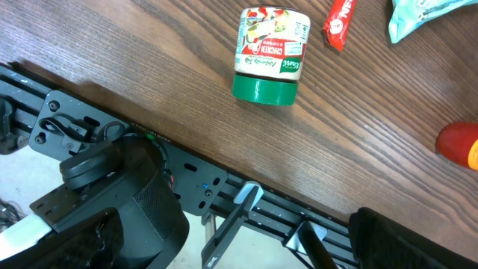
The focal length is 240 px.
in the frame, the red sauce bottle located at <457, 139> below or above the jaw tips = above
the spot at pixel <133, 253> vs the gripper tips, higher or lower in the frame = lower
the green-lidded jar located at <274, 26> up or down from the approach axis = up
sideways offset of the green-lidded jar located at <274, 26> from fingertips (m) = right: 0.03
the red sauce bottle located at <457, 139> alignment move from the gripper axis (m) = right: 0.29, then down: 0.07
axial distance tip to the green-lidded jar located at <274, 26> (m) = 0.16
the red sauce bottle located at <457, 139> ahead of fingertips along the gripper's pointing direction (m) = 0.21
